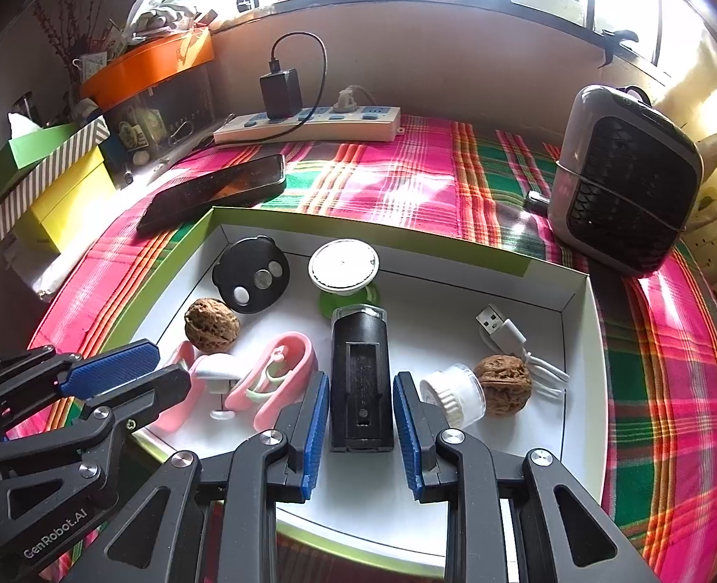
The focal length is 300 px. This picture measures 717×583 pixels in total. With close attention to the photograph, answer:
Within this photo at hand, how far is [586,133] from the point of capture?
130 millimetres

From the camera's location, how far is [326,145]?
0.318 m

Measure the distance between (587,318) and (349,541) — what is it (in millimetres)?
152

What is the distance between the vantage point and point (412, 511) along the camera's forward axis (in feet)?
0.321

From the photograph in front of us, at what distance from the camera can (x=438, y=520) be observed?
9.4 cm

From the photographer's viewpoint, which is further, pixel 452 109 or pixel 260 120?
pixel 452 109

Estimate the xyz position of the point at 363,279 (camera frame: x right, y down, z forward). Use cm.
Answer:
(0.2, -0.5, 13.6)

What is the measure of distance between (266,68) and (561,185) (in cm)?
51.8

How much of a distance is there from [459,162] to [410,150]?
0.056 metres

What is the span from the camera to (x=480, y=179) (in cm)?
25.8

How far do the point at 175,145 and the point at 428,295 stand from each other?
1.714 ft

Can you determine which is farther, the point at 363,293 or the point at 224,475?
the point at 363,293

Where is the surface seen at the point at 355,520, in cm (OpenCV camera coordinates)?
(-0.1, 9.5, 9.7)

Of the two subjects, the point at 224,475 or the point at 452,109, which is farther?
the point at 452,109

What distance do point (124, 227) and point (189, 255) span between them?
0.185 m

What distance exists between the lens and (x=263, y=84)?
302 millimetres

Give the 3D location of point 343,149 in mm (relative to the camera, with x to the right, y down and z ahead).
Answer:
(-16, -158, 304)

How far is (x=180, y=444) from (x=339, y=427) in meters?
0.089

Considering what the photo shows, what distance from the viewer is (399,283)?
174 millimetres

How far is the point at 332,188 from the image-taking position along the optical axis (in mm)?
248

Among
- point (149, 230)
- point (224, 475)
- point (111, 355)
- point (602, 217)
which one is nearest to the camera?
point (224, 475)

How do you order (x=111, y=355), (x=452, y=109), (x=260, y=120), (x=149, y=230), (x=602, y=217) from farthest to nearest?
(x=452, y=109) → (x=260, y=120) → (x=149, y=230) → (x=602, y=217) → (x=111, y=355)

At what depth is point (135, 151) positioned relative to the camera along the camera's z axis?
15.31 inches
